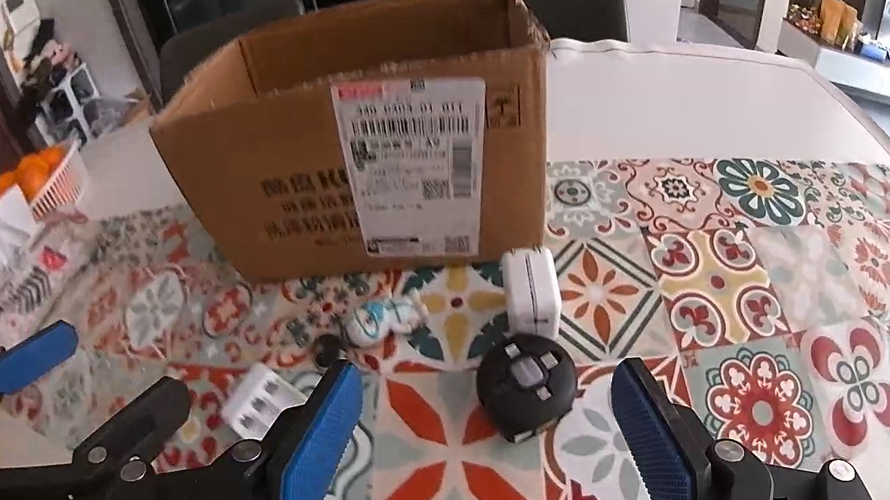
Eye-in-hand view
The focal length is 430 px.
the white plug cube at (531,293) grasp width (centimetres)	2.9
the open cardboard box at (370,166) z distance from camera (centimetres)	22.3
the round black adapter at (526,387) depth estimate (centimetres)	20.8
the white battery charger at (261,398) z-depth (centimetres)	22.8
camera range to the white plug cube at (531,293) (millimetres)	225
